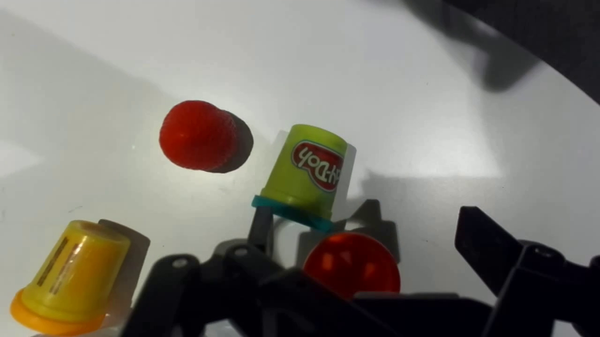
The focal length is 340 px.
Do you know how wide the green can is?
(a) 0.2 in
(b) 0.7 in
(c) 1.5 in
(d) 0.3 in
(c) 1.5 in
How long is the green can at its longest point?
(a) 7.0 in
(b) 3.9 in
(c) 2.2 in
(c) 2.2 in
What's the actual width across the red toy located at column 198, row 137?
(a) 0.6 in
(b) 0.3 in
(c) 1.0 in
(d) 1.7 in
(d) 1.7 in
